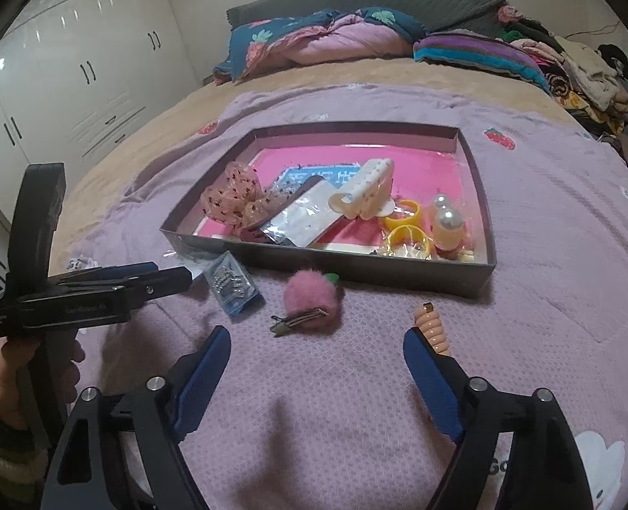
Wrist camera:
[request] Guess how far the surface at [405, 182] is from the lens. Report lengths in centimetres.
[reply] 26.3 centimetres
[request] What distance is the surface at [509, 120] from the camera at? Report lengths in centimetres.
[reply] 34.2 centimetres
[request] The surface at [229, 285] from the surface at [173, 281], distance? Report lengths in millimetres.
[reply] 45 millimetres
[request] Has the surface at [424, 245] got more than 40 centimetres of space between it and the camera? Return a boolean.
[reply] false
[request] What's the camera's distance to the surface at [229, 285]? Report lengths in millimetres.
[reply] 193 millimetres
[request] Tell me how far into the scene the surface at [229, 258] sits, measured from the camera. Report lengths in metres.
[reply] 0.203 metres
